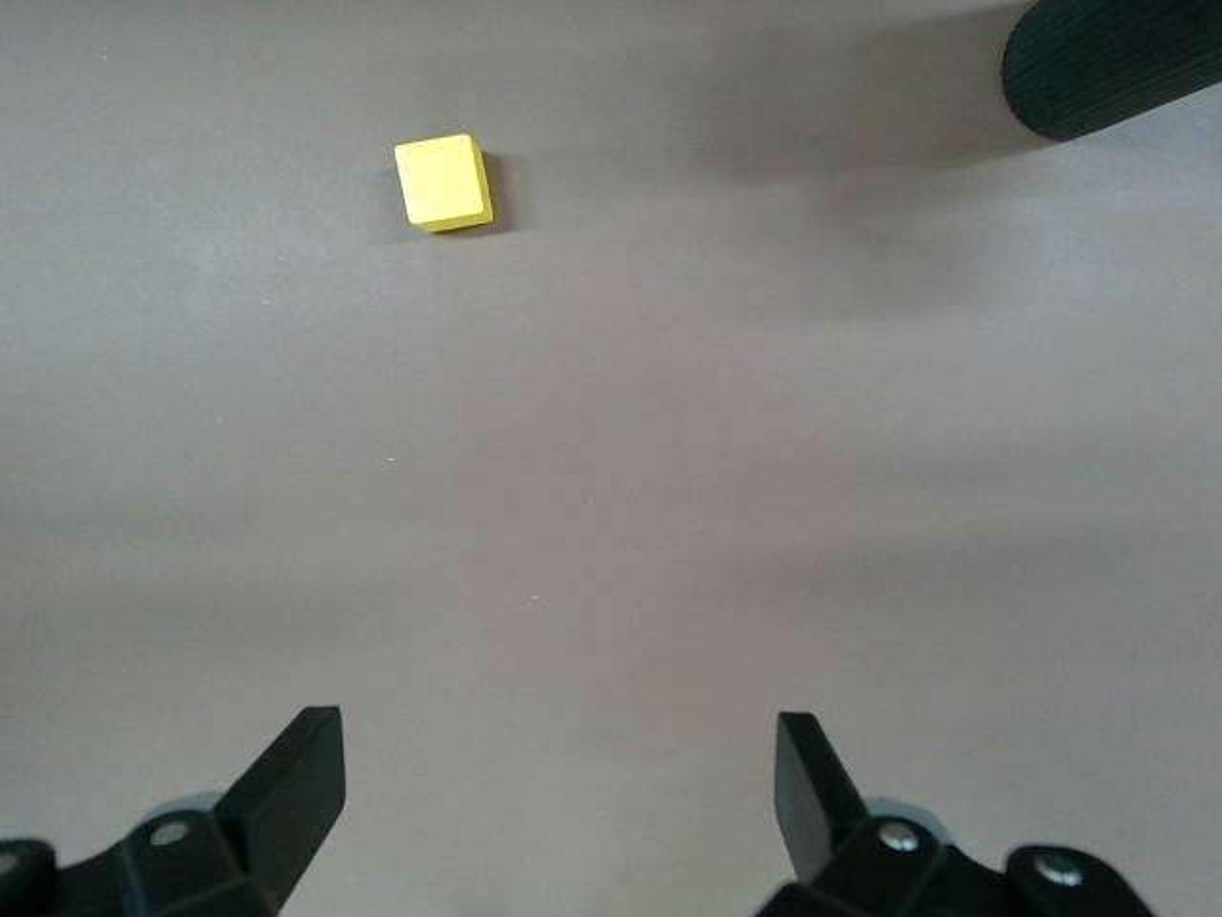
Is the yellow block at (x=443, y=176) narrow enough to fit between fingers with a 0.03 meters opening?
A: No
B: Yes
A
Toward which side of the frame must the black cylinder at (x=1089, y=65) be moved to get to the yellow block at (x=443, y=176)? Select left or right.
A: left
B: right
A
